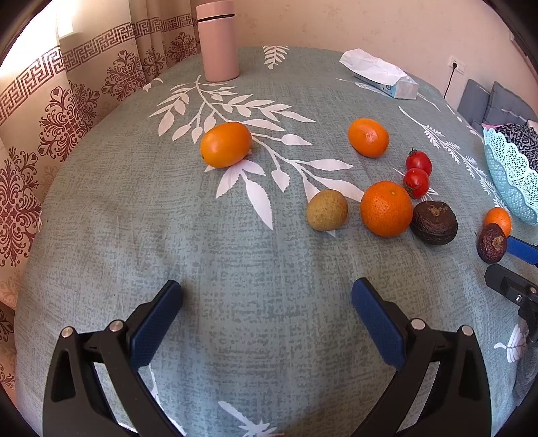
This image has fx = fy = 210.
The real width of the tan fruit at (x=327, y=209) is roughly 1.1 in.
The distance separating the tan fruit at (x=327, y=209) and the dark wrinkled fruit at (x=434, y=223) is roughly 3.4 in.
